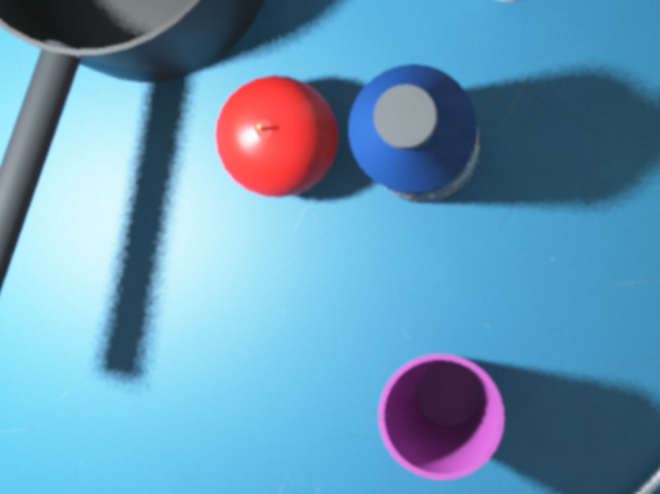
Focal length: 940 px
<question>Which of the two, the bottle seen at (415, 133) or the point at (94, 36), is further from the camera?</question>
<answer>point at (94, 36)</answer>
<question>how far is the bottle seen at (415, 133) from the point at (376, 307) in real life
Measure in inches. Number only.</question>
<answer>6.6</answer>
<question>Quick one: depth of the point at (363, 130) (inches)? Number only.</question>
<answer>19.0</answer>
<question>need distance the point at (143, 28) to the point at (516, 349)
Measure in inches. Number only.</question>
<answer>12.3</answer>
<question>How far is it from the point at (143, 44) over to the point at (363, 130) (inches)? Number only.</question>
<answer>5.4</answer>
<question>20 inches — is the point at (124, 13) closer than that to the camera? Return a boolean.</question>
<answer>false</answer>
